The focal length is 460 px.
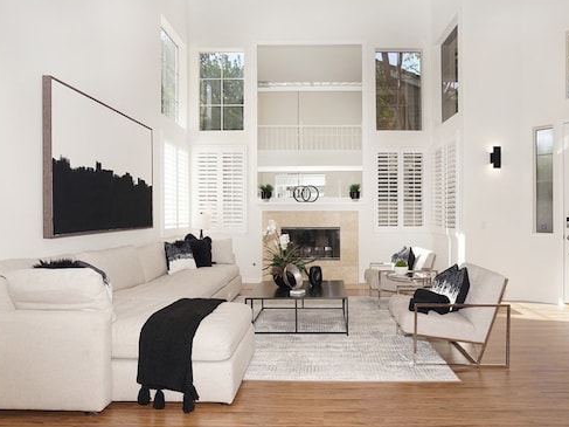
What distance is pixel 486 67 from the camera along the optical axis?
6.91 m

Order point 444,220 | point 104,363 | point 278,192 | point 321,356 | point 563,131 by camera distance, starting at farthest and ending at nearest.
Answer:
point 278,192 > point 444,220 > point 563,131 > point 321,356 > point 104,363

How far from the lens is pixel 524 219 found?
684cm

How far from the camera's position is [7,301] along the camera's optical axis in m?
3.24

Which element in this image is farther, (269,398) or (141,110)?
(141,110)

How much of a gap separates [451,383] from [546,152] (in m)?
4.71

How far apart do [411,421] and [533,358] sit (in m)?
1.92

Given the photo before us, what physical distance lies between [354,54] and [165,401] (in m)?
8.74

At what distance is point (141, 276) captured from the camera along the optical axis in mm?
5565

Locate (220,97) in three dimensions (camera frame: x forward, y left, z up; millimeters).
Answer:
(9174, 1257, 2277)

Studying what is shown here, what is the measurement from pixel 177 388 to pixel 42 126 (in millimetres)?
2695

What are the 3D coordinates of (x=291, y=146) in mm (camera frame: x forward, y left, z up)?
(10028, -160, 1444)

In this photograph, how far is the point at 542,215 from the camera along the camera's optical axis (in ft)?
22.3

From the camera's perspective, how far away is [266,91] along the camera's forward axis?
10.4 meters

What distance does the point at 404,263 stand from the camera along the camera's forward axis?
21.8 feet

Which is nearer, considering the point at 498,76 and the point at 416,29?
the point at 498,76

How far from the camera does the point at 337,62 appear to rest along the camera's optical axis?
10.3 meters

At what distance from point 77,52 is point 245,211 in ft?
15.2

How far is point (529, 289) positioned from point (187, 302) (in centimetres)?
537

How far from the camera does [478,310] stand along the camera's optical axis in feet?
12.8

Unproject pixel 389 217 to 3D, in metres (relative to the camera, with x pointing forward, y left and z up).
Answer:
(8.87, -2.04, -0.07)

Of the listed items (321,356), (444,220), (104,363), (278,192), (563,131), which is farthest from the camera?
(278,192)

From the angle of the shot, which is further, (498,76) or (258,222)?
(258,222)
